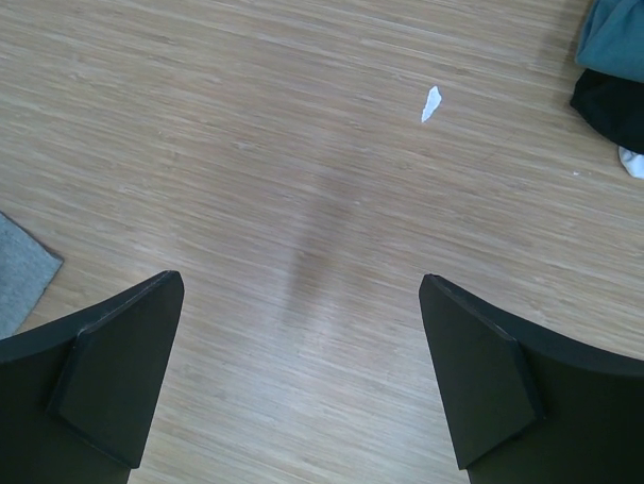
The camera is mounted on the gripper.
Question: is the claw on the left of the cloth @ 612,37? (Y/N)
Answer: Y

Question: Versus the cloth @ 612,37, is the small white scrap @ 435,97 further right or further left in the image?
Answer: Left

